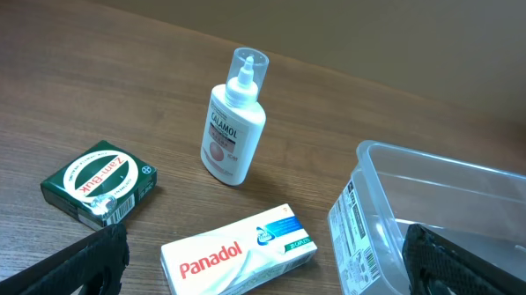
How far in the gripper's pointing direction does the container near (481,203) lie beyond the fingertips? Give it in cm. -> 16.4
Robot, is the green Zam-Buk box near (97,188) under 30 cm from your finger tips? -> yes
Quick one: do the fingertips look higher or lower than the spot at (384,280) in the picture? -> higher
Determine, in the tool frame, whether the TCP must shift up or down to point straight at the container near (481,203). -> down
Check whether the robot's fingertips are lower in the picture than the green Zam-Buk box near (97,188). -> yes
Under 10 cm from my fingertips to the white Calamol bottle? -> no
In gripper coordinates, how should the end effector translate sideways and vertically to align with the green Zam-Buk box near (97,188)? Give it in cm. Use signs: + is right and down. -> (-13.9, 6.7)
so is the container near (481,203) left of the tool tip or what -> no
